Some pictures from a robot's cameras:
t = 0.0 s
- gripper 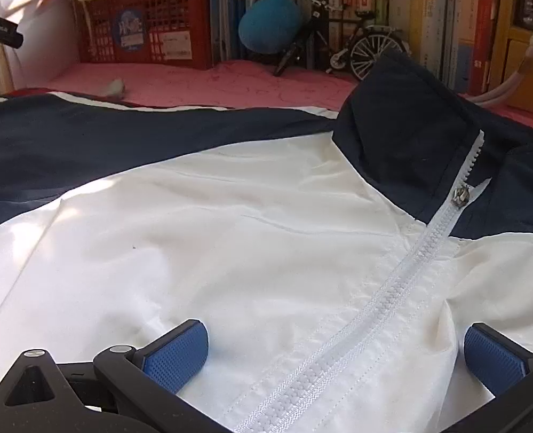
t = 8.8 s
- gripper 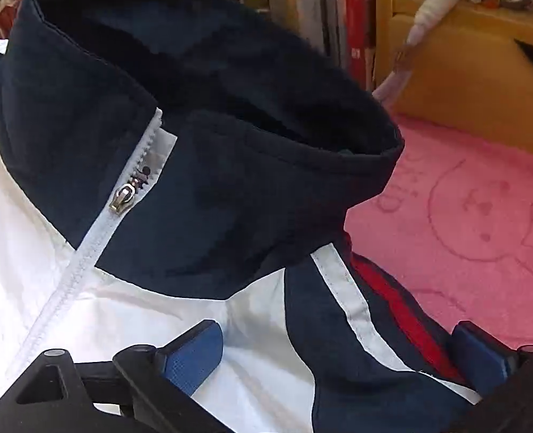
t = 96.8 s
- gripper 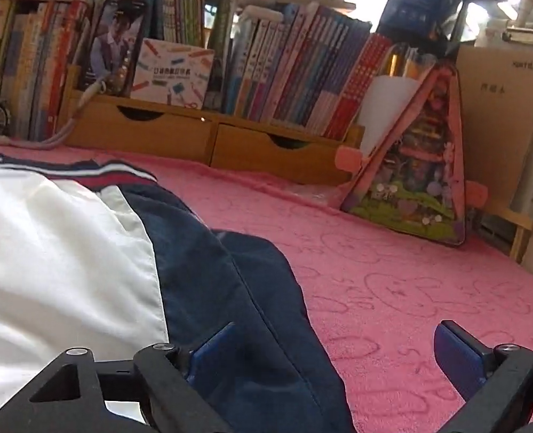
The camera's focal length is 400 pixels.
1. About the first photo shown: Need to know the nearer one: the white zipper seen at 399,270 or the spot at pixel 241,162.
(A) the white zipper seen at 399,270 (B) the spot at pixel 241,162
A
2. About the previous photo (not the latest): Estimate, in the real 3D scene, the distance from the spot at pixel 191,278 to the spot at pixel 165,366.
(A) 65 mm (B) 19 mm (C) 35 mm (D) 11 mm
A
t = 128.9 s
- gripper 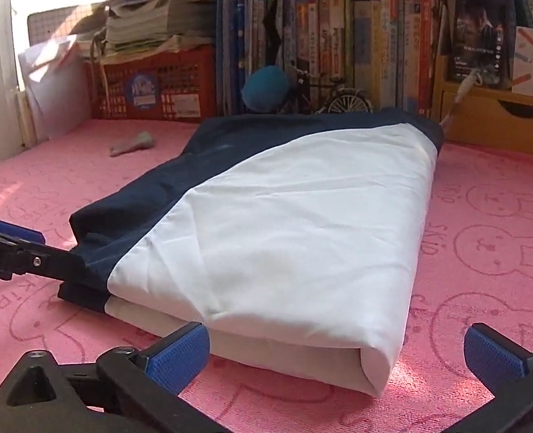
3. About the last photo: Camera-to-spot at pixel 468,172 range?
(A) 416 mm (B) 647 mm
A
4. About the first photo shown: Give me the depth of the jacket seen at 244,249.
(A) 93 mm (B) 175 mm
B
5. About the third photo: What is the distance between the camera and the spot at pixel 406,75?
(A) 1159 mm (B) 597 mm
B
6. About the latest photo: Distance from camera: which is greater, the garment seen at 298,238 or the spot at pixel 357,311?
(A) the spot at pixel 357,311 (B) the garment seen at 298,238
B
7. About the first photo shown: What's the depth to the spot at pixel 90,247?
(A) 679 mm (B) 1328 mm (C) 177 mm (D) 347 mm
C
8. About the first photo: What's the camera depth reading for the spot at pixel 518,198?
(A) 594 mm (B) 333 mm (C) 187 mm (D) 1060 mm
C
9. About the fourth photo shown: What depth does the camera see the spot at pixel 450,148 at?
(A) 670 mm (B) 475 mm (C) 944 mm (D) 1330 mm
B
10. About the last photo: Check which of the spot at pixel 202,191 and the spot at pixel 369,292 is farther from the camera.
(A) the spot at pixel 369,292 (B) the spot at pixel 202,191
B
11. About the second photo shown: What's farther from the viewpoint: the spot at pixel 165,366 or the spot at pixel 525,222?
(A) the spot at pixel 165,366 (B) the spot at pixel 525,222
B
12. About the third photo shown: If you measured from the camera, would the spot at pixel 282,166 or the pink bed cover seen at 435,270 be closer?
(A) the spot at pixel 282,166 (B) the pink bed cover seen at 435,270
B
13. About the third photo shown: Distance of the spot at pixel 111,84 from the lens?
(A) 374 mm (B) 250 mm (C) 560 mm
C
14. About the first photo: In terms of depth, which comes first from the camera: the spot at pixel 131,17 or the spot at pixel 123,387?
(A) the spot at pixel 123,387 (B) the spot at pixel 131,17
A
